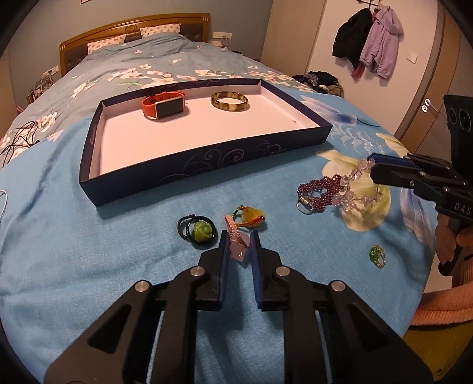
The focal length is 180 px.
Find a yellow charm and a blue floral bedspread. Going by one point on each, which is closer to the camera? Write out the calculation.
Yellow charm: pixel (253, 218), depth ≈ 13.6 cm
Blue floral bedspread: pixel (117, 243), depth ≈ 11.1 cm
Compare the depths: 11.1 < 13.6
Closer to the camera: blue floral bedspread
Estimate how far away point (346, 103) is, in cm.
44.4
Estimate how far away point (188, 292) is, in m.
0.065
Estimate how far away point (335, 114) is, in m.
0.338
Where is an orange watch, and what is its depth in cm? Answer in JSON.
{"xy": [165, 104], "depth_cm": 20.8}
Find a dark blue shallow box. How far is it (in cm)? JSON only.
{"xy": [107, 179], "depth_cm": 11.4}
